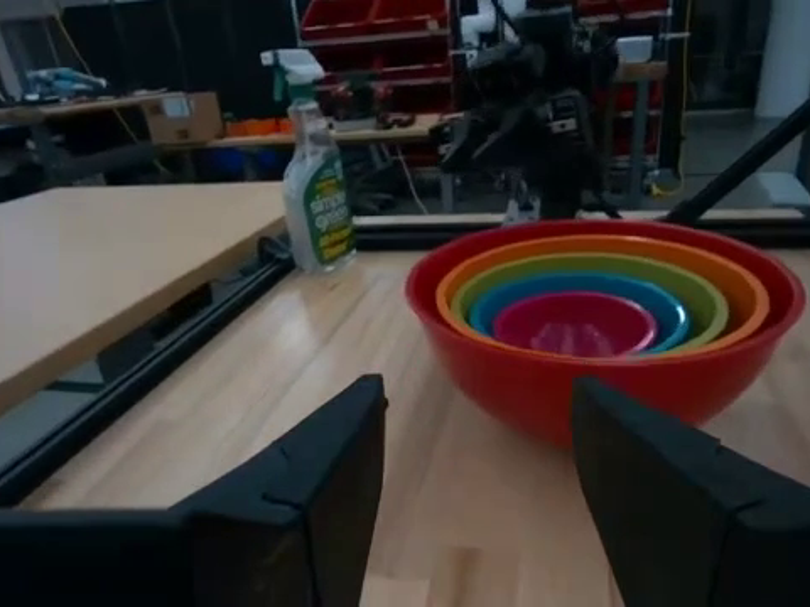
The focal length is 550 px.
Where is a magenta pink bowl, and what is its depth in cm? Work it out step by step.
Position in the image: (576, 321)
Endpoints: (493, 324), (655, 324)
Size in the image = 655 − 493 = 162 px
Actual size ≈ 11.9 cm
Distance = focal length × actual size ÷ size in the image = 550 × 11.9 ÷ 162 = 40.4 cm
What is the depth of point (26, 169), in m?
3.408
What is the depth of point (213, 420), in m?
0.446
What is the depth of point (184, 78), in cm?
463.6
